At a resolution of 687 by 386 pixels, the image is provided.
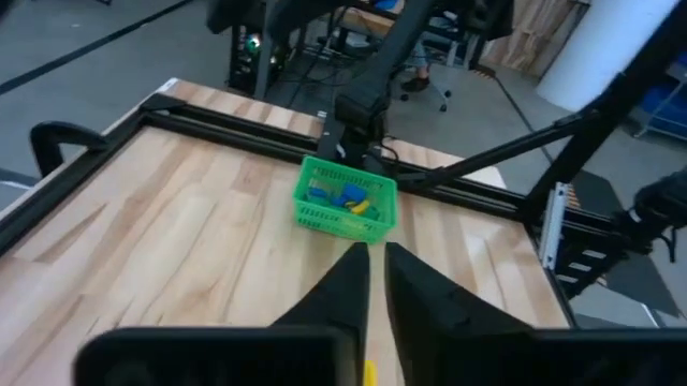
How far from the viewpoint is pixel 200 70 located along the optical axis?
252.8 cm

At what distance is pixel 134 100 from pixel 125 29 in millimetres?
1119

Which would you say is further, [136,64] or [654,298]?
[136,64]

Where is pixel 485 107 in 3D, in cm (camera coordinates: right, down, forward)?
(144.7, -91.6, 357.8)

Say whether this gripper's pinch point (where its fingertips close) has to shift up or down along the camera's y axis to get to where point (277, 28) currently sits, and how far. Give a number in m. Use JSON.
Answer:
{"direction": "up", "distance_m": 0.133}

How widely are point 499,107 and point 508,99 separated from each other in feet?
1.367

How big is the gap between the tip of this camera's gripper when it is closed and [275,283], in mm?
349

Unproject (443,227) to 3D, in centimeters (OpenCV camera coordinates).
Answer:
(17.0, 5.5, 60.2)

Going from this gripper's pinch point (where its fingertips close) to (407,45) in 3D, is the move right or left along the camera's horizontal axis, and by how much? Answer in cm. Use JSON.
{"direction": "right", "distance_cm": 8.6}

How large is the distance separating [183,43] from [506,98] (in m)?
3.401

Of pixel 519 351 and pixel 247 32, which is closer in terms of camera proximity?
pixel 519 351

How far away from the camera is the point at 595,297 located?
181.9cm

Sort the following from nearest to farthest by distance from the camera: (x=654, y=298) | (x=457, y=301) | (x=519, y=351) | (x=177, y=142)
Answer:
(x=519, y=351), (x=457, y=301), (x=177, y=142), (x=654, y=298)

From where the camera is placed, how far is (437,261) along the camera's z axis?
539 millimetres

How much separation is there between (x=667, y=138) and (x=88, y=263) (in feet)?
19.049

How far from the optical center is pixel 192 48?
109.03 inches

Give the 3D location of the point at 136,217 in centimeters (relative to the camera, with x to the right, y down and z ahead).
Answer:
(-27.4, 2.7, 45.3)

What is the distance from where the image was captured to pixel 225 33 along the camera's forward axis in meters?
3.131

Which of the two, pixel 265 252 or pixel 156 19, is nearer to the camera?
pixel 265 252

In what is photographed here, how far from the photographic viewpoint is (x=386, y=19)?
165.7 centimetres

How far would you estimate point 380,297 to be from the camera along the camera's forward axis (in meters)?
0.459

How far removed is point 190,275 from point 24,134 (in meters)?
1.849

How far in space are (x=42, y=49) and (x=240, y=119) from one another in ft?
8.034

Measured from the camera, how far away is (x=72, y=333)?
33.2 centimetres

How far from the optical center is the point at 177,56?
8.562 ft

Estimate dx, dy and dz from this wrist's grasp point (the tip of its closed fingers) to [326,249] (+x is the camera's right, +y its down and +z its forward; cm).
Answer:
(-3.7, 5.7, 38.7)

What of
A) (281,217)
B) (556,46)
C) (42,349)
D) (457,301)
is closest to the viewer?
(457,301)
